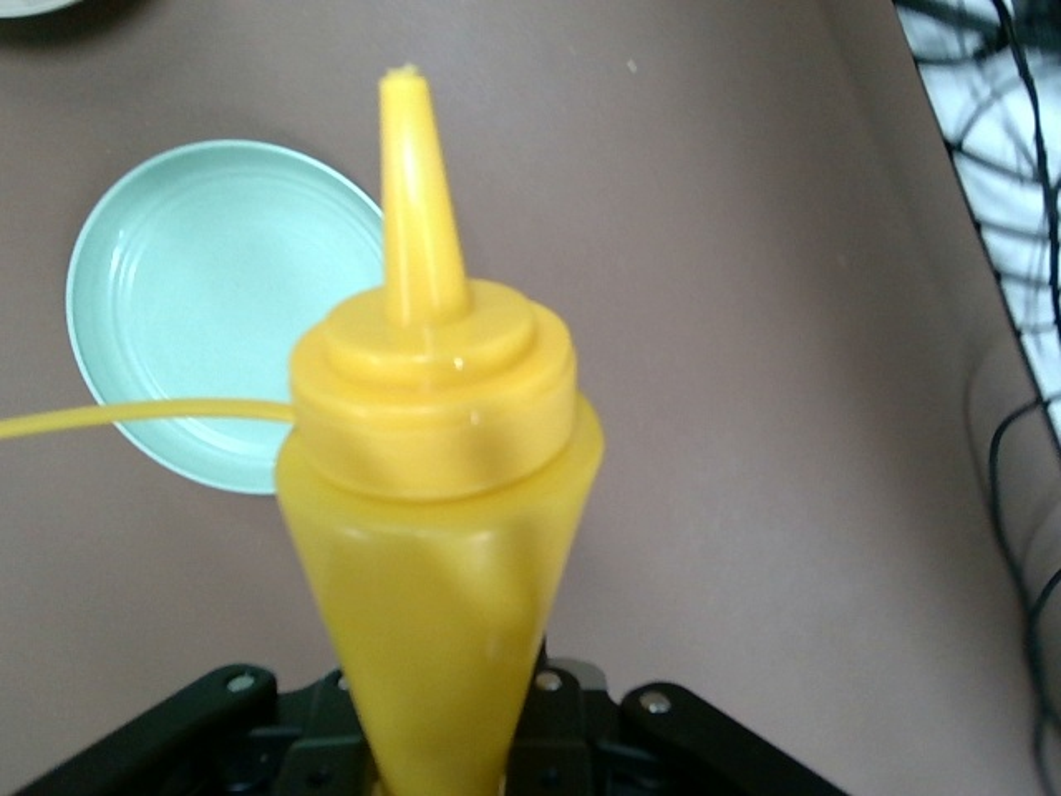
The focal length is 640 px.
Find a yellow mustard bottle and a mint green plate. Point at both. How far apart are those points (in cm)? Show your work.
Yellow mustard bottle: pixel (440, 456), depth ~ 7.2 cm
Mint green plate: pixel (222, 247), depth ~ 36.7 cm
Offset across the image ~ 19.3 cm
Depth offset = 36.7 - 7.2 = 29.5 cm
Distance = sqrt(offset across the image**2 + depth offset**2) = sqrt(19.3**2 + 29.5**2) = 35.3 cm
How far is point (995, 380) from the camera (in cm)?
43.0
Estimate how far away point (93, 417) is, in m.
0.389
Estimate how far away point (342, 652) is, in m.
0.086
